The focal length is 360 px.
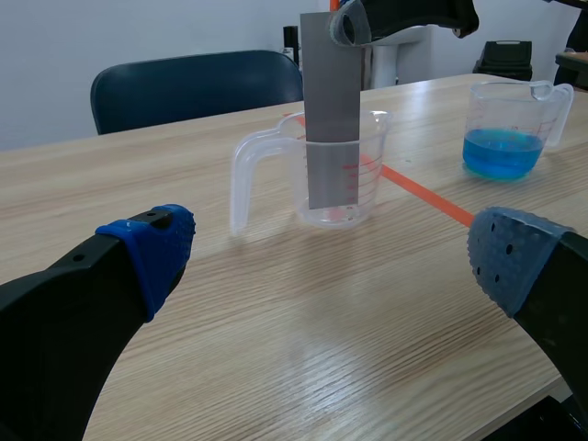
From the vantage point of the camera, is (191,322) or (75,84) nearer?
(191,322)

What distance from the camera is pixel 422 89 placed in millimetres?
761

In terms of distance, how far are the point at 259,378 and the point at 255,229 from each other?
152 mm

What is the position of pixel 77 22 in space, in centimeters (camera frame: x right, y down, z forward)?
(-87.6, -81.7, 142.5)

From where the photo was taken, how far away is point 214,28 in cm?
164.3

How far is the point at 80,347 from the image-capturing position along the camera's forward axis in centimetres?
7.1

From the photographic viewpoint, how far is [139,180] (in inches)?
16.61

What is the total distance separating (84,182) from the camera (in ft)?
1.39

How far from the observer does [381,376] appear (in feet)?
0.65

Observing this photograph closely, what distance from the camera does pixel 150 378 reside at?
0.20m

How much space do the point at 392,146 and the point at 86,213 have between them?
37.6 centimetres

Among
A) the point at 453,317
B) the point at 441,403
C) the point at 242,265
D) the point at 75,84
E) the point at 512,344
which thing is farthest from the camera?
the point at 75,84

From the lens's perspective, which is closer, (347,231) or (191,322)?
(191,322)

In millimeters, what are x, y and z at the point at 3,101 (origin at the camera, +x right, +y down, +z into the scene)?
(-1194, -511, 1453)

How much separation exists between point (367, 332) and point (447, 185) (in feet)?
0.76

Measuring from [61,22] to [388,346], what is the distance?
5.824 ft

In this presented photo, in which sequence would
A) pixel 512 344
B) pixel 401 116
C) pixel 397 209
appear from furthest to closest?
1. pixel 401 116
2. pixel 397 209
3. pixel 512 344

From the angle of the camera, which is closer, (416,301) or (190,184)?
(416,301)

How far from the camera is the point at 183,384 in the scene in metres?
0.20

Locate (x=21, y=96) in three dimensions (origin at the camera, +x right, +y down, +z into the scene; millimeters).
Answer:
(-1132, -539, 1469)

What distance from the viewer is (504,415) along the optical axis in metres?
0.18

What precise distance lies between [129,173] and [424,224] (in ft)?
1.14
